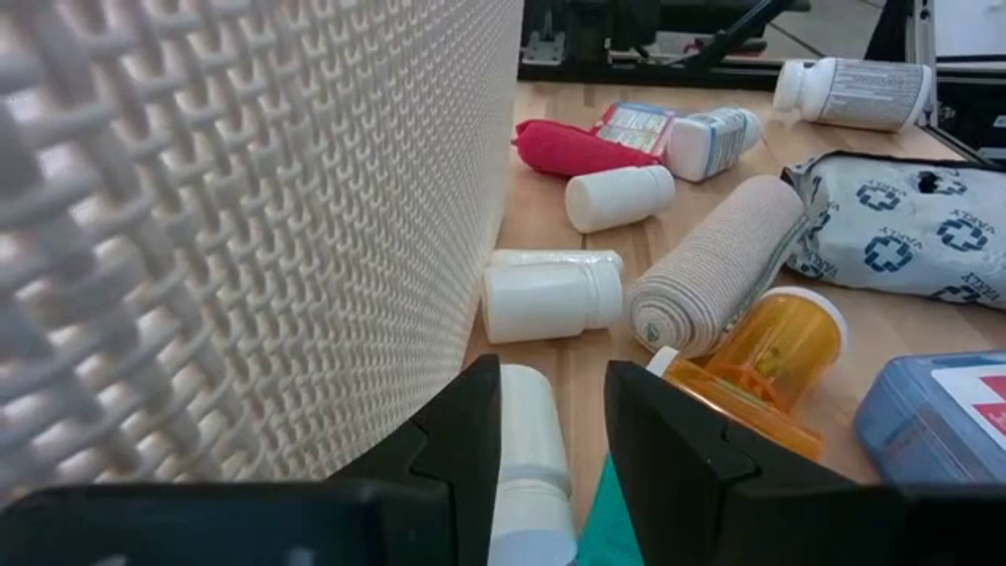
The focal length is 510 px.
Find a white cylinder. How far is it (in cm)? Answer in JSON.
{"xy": [613, 197], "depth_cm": 33.0}
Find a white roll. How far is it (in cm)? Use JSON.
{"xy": [700, 285], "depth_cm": 23.9}
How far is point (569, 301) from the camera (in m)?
0.25
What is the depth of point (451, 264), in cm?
19.8
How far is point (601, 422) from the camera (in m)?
0.22
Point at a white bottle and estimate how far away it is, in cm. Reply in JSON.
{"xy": [854, 93], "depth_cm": 48.1}
